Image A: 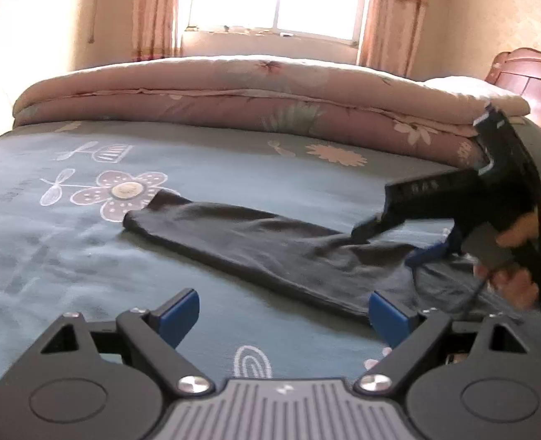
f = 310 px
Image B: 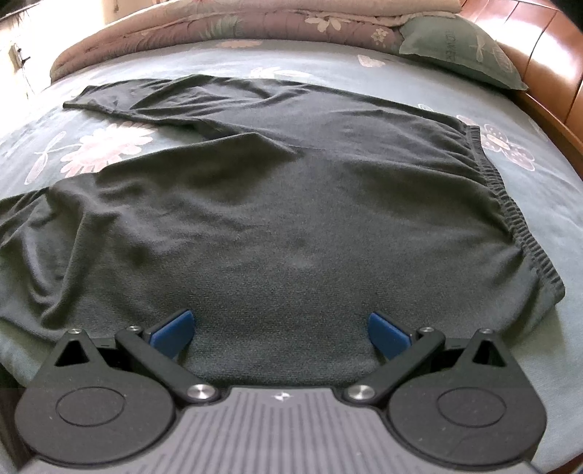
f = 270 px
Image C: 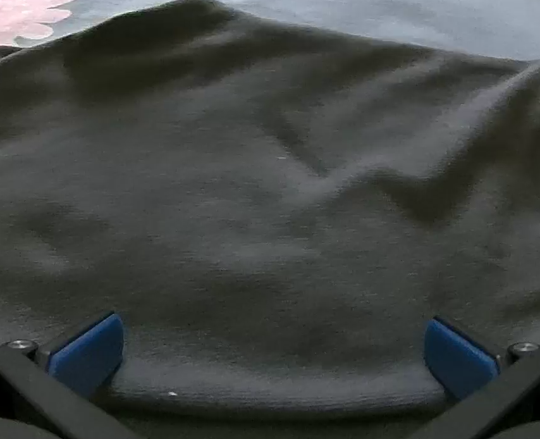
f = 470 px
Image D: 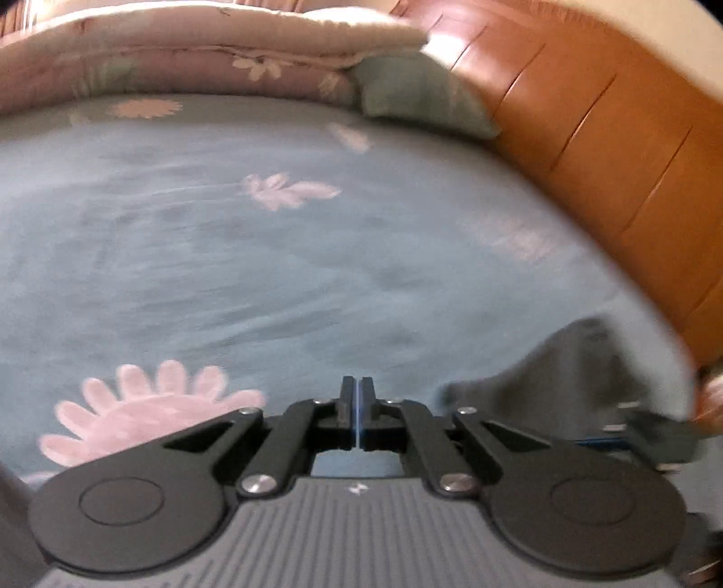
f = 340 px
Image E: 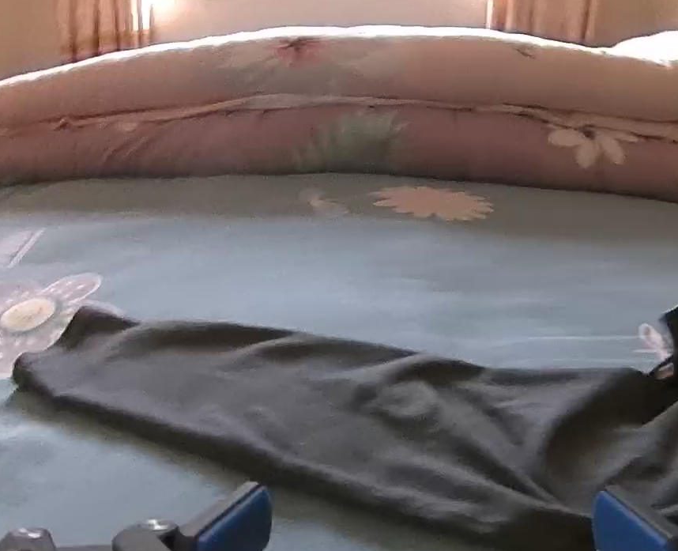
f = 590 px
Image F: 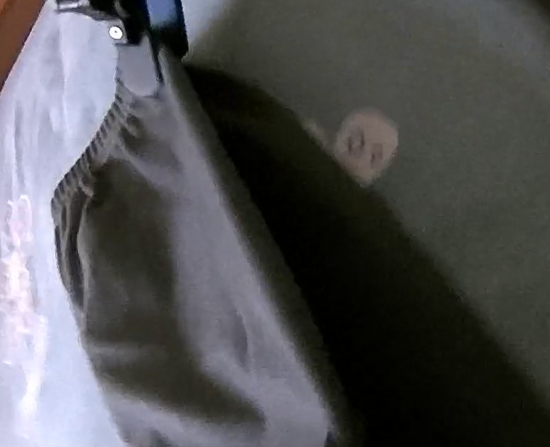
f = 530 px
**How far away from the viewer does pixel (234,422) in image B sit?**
4.6 cm.

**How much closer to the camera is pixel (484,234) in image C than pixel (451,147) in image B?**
7.9 cm.

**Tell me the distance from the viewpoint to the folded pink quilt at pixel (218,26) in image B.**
68.0 cm.

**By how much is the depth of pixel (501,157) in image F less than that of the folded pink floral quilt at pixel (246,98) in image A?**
64.6 cm.

